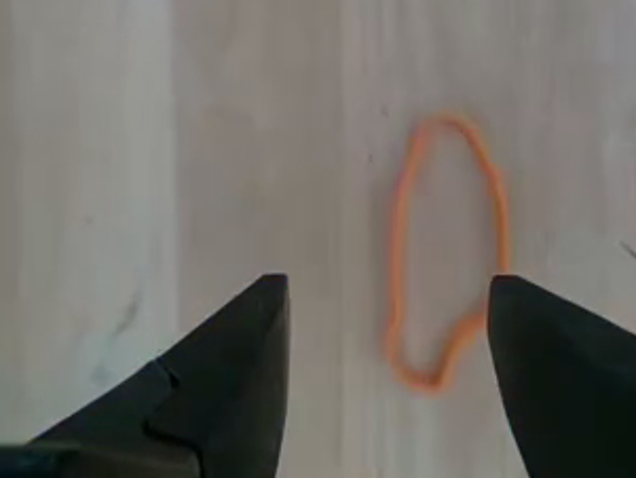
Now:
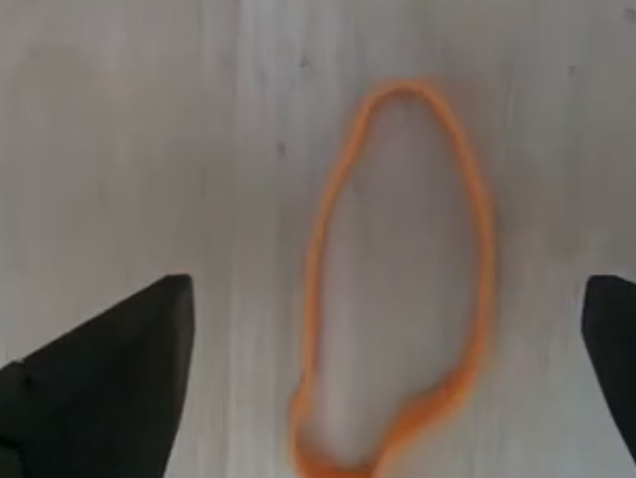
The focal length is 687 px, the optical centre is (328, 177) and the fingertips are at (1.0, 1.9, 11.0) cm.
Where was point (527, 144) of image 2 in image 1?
[519, 151]
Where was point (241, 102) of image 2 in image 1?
[345, 136]
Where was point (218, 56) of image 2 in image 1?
[330, 110]
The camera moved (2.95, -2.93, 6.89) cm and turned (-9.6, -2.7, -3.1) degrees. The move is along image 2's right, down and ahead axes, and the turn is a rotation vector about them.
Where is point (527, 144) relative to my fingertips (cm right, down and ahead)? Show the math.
Match in image 1: (519, 151)
Lens distortion: small
Without the rotation = (519, 151) rotated by (9.6, 2.7, 3.1) degrees = (563, 44)
Disparity in y = 44 - 144 = -100 px
Pixels from centre = 44 - 177 = -133 px
Depth = (focal length * move down - pixels from centre * move ahead) / disparity = (687 * (-2.93) - (-133) * 6.89) / (-100) = (-2012.91 - (-916.37)) / (-100) = -1096.54 / (-100) = 11.0 cm
Right of the camera = (x - centre x) * depth / focal length = (527 - 328) * 11.0 / 687 = 3.2 cm
Down from the camera = (y - centre y) * depth / focal length = (144 - 177) * 11.0 / 687 = -0.5 cm
From the fingertips = (right, down, depth) - fingertips = (3.2, -0.5, 11.0) - (1.0, 1.9, 11.0) = (2.2, -2.4, 0.0) cm
Would the fingertips close on that exact spot? no
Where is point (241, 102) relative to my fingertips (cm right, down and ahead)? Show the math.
Match in image 1: (345, 136)
Lens distortion: small
Without the rotation = (345, 136) rotated by (9.6, 2.7, 3.1) degrees = (384, 20)
Disparity in x = 384 - 241 = 143 px
Pixels from centre = 384 - 328 = 56 px
Depth = (focal length * move right - pixels from centre * move ahead) / disparity = (687 * 2.95 - 56 * 6.89) / 143 = (2026.65 - 385.84) / 143 = 1640.81 / 143 = 11.5 cm
Right of the camera = (x - centre x) * depth / focal length = (241 - 328) * 11.5 / 687 = -1.5 cm
Down from the camera = (y - centre y) * depth / focal length = (102 - 177) * 11.5 / 687 = -1.3 cm
From the fingertips = (right, down, depth) - fingertips = (-1.5, -1.3, 11.5) - (1.0, 1.9, 11.0) = (-2.5, -3.2, 0.5) cm
Would the fingertips close on that exact spot? no
